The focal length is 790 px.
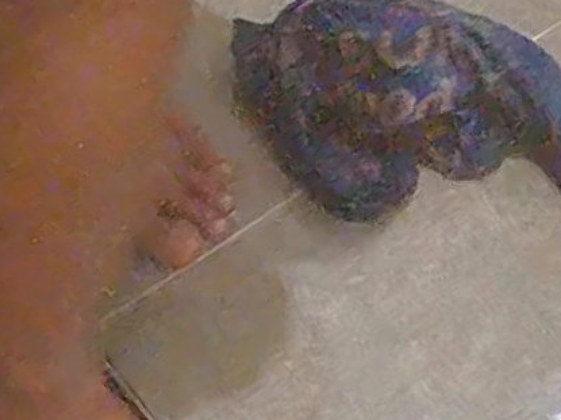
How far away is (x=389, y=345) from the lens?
511mm

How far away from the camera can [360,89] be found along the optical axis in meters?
0.56

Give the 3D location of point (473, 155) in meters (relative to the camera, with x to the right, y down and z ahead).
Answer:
(0.141, -0.039, 0.573)

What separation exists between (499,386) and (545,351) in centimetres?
4.2

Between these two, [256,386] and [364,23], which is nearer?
[256,386]

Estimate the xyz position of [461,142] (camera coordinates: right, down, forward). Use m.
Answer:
(0.130, -0.048, 0.565)

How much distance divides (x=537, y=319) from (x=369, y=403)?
13.2 cm

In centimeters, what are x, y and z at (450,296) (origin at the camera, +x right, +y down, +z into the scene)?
(11.8, 6.0, 53.4)

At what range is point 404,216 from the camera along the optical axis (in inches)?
22.11

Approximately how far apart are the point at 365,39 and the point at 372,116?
54mm

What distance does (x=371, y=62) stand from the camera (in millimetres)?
559

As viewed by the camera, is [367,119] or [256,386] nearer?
[256,386]

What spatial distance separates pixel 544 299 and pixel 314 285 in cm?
15.7

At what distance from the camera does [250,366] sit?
494 mm

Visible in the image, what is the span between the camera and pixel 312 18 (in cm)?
57.7

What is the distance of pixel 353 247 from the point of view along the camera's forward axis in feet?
1.80

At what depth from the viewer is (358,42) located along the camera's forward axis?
56.2cm

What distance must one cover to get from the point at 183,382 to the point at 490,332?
0.20 meters

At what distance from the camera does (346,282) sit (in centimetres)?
53.5

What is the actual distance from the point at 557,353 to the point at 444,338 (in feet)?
0.25
